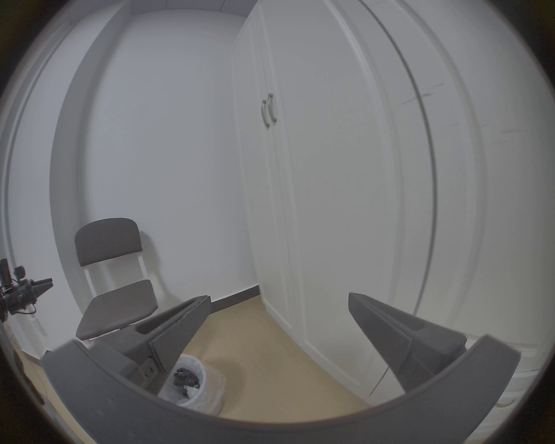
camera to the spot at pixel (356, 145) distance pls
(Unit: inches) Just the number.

9.4

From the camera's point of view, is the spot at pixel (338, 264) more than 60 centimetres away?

no

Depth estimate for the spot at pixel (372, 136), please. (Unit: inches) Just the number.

8.2

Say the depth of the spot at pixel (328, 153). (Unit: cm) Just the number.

29.8

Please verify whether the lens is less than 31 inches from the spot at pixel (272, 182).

yes

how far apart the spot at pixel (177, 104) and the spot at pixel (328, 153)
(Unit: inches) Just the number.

42.7

